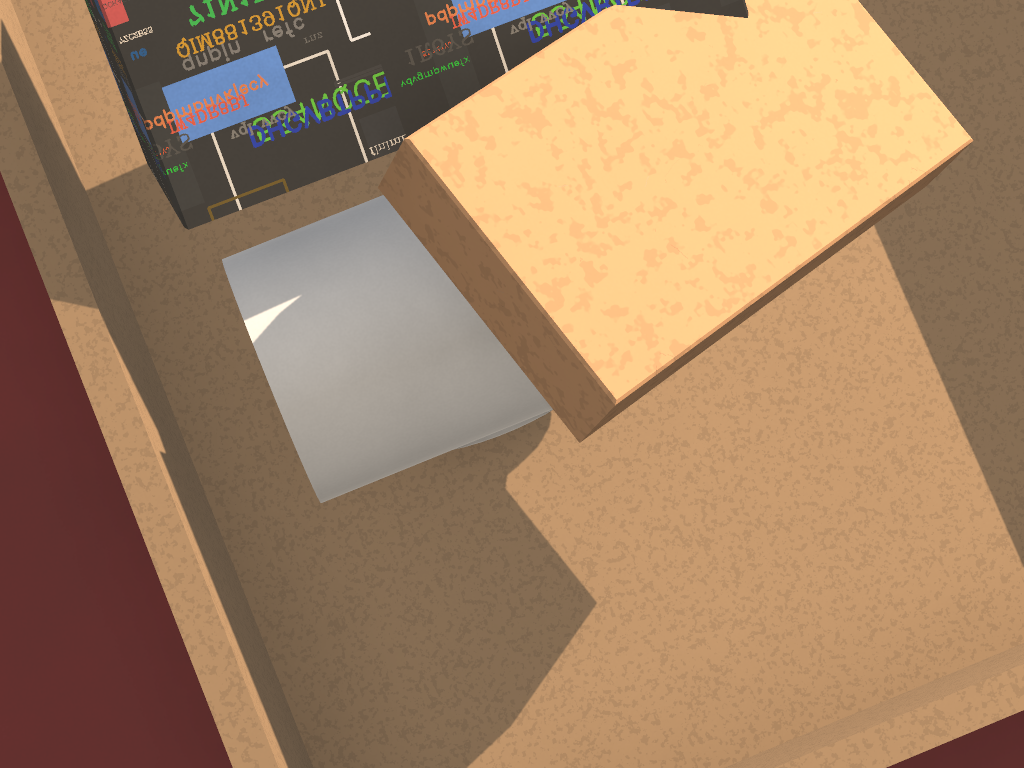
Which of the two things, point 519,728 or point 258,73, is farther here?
point 519,728

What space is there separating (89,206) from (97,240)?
2.6cm

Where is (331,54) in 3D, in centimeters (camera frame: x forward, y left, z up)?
(62.9, 4.5, 8.2)

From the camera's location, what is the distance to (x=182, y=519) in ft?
2.095

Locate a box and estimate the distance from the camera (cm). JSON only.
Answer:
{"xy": [664, 184], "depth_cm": 62.9}

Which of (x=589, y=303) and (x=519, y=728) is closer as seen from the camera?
(x=589, y=303)

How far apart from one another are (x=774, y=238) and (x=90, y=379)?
0.176 metres

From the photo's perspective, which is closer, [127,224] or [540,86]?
[540,86]

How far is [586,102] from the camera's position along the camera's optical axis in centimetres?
63.1

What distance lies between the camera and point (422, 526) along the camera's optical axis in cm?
75.2

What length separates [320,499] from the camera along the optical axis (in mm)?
681

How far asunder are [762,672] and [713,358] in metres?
0.094

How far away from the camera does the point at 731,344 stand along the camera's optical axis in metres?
0.760

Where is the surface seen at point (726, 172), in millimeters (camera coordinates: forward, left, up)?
(635, -54, 53)

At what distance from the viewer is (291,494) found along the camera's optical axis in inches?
29.65

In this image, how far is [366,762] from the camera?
2.434 ft

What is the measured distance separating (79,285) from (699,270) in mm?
157

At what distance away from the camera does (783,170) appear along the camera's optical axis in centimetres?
64.0
